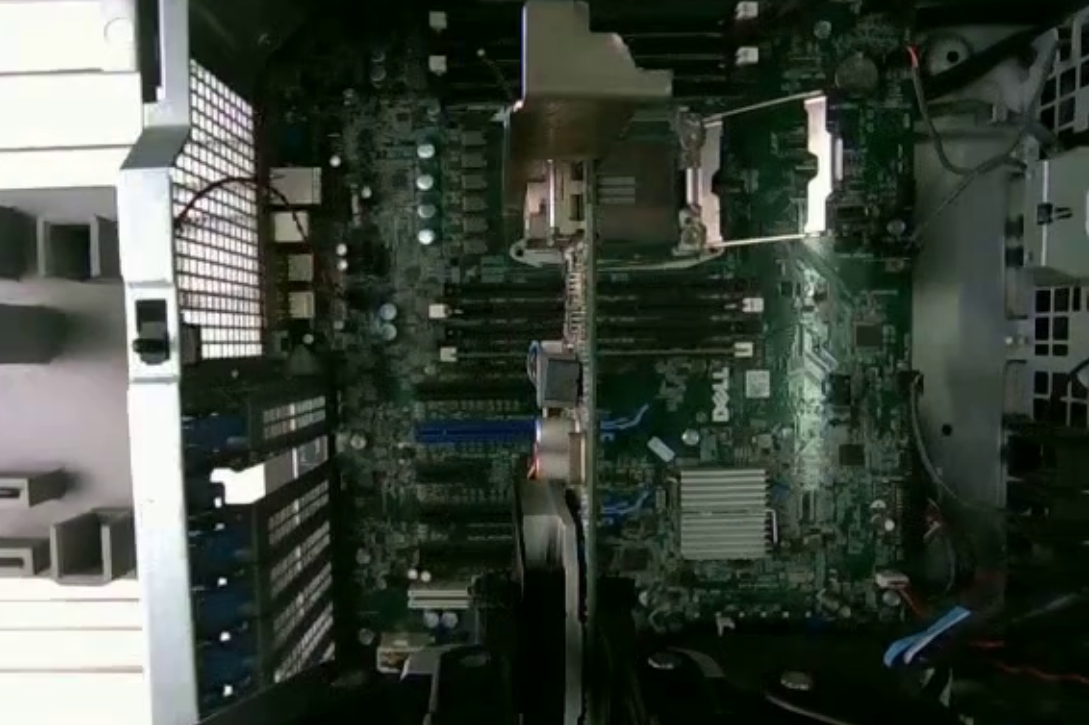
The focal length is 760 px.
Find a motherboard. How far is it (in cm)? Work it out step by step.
Position in the image: (745, 383)
Edges: (295, 343), (908, 315)
Span in the image = sqrt((908 - 295)^2 + (343 - 315)^2) = 614 px
True span ≈ 29.7 cm
Distance from the camera = focal length * true span / span in the image = 760 * 29.7 / 614 = 36.8 cm
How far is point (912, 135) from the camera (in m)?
0.360
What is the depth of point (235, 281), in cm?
31.0
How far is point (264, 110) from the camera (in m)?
0.345
